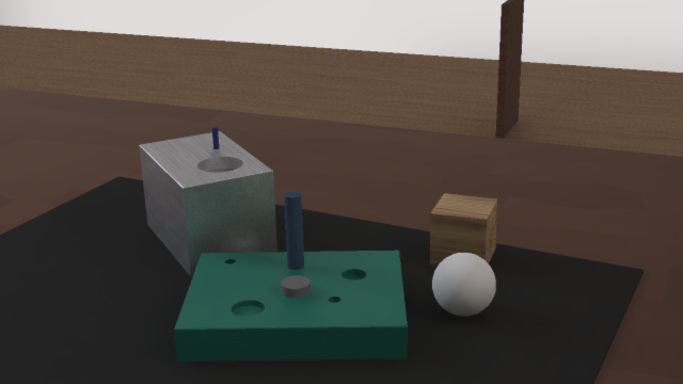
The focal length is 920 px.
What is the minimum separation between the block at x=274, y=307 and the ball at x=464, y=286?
1.9cm

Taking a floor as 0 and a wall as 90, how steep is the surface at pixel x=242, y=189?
90 deg

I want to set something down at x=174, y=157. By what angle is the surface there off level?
0 deg

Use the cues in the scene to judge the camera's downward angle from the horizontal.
21 deg

